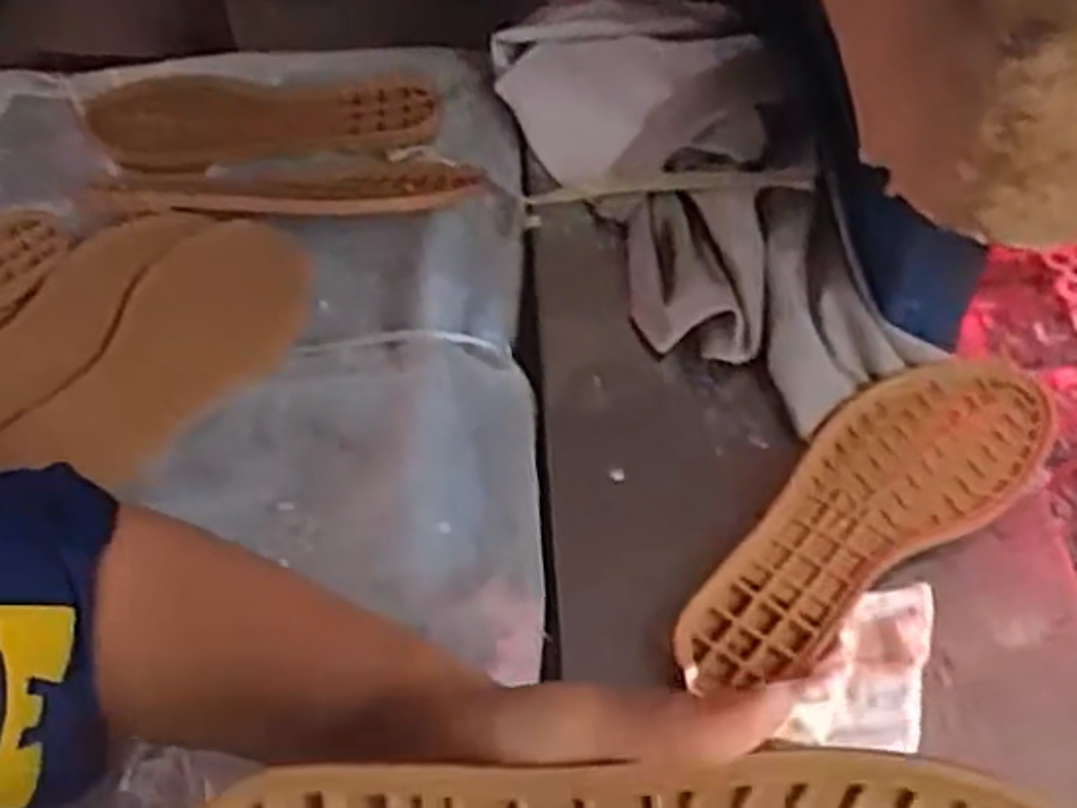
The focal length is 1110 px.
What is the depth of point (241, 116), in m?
0.723
